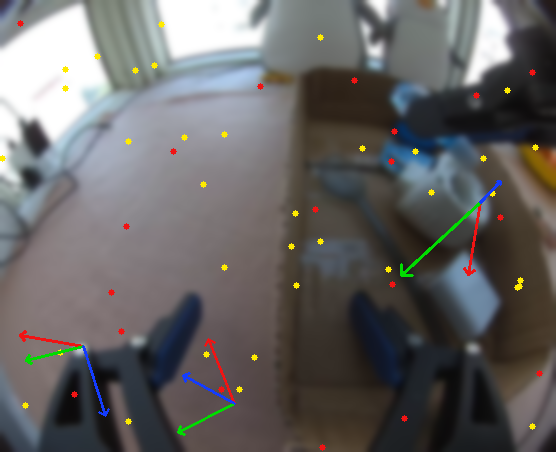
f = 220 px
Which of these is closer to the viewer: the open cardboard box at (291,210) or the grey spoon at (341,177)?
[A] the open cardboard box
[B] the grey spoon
[A]
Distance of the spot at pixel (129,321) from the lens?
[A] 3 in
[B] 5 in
[B]
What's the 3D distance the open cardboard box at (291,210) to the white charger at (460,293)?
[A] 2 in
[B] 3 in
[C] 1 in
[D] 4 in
[D]
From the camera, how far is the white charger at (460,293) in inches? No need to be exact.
4 in
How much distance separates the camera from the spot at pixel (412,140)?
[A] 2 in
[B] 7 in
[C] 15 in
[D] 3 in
[B]
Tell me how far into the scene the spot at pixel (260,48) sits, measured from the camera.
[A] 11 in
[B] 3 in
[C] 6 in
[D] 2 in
[A]
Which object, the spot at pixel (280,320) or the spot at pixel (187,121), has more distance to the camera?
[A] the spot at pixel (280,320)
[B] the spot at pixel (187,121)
[B]
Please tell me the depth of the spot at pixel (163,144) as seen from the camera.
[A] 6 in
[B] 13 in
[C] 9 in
[C]
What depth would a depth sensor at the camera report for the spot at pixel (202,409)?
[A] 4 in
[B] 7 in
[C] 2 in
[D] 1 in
[A]
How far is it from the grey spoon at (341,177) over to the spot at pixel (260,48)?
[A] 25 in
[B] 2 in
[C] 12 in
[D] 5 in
[C]
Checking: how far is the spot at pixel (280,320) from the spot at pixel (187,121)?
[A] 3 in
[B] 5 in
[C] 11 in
[C]
